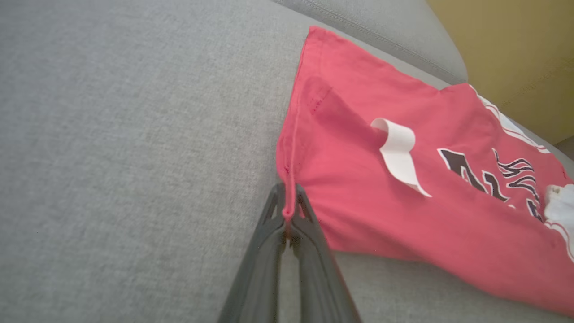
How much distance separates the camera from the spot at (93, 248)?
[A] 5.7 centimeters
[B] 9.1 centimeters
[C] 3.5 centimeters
[B] 9.1 centimeters
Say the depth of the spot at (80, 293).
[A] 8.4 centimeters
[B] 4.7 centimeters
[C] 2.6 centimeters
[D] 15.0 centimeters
[A] 8.4 centimeters
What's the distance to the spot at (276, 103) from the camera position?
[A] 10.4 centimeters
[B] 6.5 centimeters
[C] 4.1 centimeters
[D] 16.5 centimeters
[D] 16.5 centimeters
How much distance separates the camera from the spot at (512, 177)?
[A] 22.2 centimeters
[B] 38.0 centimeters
[A] 22.2 centimeters
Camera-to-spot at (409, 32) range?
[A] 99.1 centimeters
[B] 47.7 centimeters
[B] 47.7 centimeters
